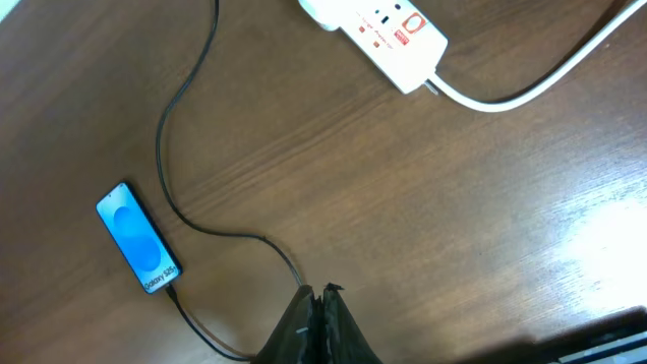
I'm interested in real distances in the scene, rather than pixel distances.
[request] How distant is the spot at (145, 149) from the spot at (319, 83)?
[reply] Best guess: 10.5 in.
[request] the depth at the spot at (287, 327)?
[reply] It's 2.6 in away.
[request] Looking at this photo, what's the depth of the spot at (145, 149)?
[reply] 18.3 in or so.
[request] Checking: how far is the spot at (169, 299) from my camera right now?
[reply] 18.9 in, roughly.
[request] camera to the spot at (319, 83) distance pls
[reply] It's about 15.4 in away.
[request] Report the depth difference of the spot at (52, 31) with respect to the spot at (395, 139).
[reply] My estimate is 4.2 in.
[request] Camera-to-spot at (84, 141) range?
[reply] Somewhere near 19.3 in.
